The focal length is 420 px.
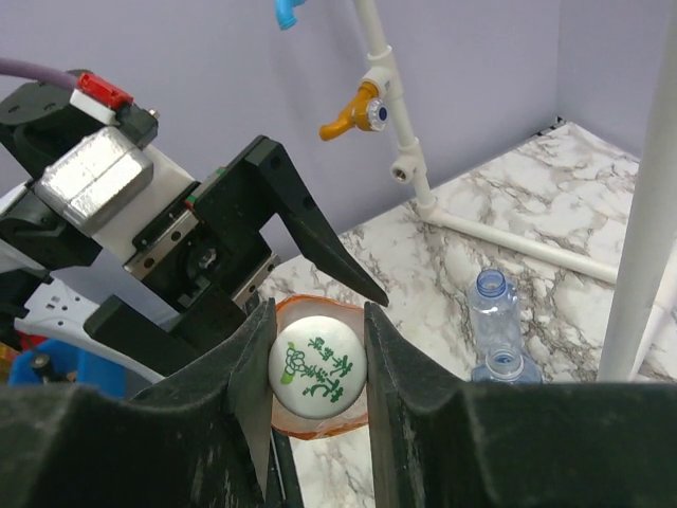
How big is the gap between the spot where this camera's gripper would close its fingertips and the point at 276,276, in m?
0.686

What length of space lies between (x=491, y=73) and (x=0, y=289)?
2.652ft

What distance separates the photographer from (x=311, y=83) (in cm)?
65.9

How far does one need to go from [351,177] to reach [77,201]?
653 mm

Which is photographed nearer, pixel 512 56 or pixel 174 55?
pixel 174 55

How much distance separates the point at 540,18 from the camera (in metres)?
0.713

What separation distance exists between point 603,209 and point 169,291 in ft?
2.226

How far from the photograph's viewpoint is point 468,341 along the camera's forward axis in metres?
0.598

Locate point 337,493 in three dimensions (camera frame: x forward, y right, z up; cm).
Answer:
(52.6, -0.5, -30.3)

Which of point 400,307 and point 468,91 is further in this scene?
point 468,91

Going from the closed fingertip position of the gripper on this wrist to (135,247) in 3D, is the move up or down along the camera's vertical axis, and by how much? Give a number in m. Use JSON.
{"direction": "up", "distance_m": 0.025}

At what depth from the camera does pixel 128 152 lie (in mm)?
177

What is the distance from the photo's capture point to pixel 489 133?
0.833 metres

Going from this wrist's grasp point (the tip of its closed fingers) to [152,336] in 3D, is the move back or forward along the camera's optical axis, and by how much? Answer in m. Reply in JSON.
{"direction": "forward", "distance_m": 0.065}

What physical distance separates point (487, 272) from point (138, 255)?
1.149 ft

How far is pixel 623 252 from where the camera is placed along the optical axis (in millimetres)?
276

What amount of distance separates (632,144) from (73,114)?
819 mm

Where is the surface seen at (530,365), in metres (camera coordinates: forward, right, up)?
(0.374, 0.171, -0.099)

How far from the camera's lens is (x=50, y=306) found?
0.489m

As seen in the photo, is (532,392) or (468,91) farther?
(468,91)

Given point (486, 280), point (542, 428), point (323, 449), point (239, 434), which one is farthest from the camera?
point (323, 449)

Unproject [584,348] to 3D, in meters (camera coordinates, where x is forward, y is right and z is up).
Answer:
(0.536, 0.317, -0.120)

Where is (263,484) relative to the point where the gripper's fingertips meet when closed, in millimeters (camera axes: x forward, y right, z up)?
(-58, -11, -31)

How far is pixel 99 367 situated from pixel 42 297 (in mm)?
269

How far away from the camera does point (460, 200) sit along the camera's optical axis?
78.1cm

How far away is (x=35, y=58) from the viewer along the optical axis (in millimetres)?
534

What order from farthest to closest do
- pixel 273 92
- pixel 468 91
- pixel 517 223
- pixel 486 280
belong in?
pixel 468 91, pixel 517 223, pixel 273 92, pixel 486 280
